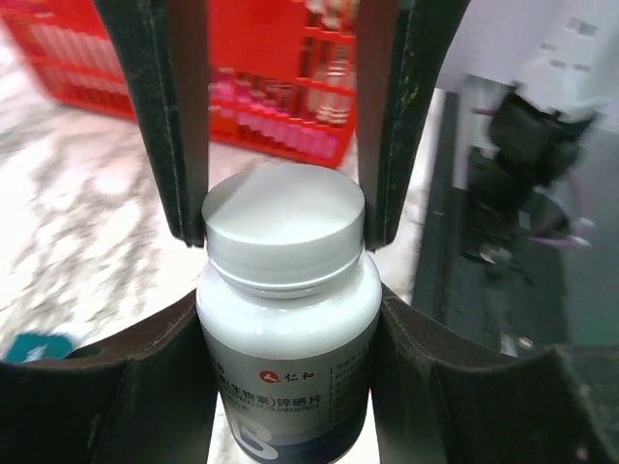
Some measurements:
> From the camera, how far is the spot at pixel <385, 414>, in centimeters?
10.2
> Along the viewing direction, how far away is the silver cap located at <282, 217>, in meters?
0.082
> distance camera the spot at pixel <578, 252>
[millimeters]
432
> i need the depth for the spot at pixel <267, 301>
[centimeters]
8.4
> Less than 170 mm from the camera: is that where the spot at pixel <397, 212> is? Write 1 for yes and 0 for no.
1
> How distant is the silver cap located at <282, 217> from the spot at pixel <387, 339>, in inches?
1.7
